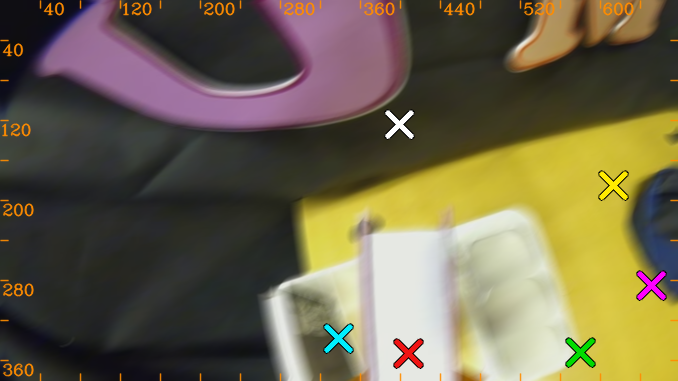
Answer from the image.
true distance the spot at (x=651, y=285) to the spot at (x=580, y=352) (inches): 8.2
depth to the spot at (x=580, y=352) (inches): 11.4
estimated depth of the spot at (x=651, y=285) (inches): 11.2
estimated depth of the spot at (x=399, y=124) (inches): 15.4
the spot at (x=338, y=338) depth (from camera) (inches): 14.3
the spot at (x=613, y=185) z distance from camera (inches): 16.3
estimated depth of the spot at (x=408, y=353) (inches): 3.6
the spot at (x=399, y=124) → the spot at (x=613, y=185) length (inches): 18.2
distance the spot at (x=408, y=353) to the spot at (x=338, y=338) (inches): 12.4
